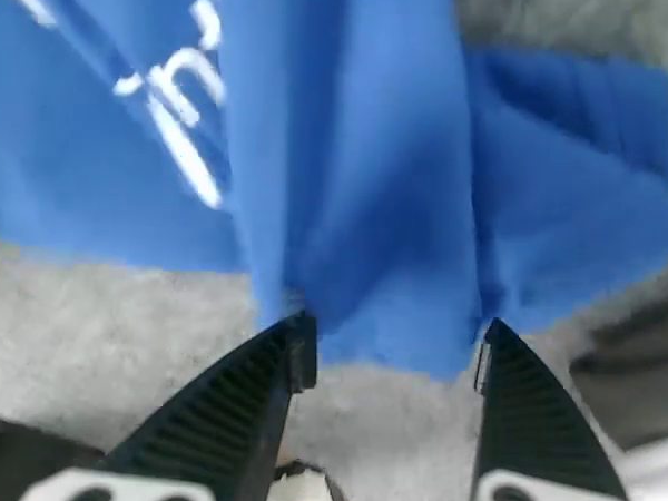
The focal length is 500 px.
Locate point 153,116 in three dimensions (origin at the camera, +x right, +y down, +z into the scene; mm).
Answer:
(-51, -38, 143)

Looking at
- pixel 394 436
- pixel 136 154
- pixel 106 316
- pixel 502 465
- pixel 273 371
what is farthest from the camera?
pixel 394 436

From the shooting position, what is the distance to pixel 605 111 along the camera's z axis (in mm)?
122

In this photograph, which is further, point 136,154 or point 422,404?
point 422,404

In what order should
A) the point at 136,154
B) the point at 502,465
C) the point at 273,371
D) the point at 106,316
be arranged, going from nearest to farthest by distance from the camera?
1. the point at 502,465
2. the point at 273,371
3. the point at 136,154
4. the point at 106,316

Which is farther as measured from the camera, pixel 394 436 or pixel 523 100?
pixel 394 436

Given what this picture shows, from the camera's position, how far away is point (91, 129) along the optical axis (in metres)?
0.15

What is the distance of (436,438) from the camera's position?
0.735ft

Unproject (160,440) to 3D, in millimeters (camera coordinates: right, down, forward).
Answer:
(-29, 32, 87)

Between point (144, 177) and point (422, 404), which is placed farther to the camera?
point (422, 404)

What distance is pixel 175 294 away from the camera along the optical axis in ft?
0.62

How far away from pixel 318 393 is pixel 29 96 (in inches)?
5.83

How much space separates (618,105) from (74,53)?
0.14m

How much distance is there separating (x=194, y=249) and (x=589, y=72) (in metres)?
0.13

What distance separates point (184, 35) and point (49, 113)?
0.164ft

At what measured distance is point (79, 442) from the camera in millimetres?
264

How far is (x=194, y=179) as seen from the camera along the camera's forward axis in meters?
0.15

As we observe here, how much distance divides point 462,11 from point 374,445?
187 mm

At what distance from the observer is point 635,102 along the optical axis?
0.12 meters

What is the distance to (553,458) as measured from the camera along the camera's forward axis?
0.08 m

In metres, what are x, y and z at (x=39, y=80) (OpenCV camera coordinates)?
(-0.081, -0.047, 0.141)

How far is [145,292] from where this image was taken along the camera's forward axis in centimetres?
18.9

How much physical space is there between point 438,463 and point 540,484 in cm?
17.6
